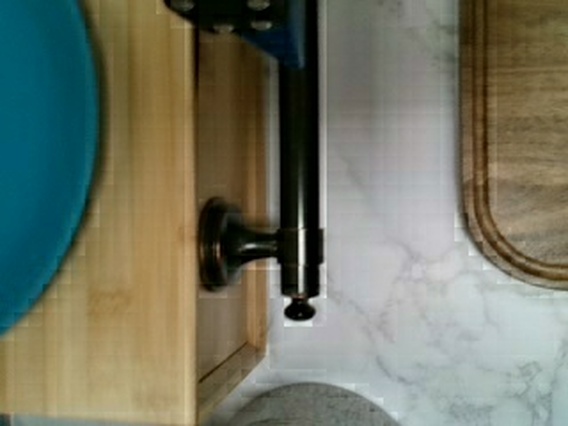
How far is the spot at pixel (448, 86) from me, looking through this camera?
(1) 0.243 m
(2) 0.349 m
2
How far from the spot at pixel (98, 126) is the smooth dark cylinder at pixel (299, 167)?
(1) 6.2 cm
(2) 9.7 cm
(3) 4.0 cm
2
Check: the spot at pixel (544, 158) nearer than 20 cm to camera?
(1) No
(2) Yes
1
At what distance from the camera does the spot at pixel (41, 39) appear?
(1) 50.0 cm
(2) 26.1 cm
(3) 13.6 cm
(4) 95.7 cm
2
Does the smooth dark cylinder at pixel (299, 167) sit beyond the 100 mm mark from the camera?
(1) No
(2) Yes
2
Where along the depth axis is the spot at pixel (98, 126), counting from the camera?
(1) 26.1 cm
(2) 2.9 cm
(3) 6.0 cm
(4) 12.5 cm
1
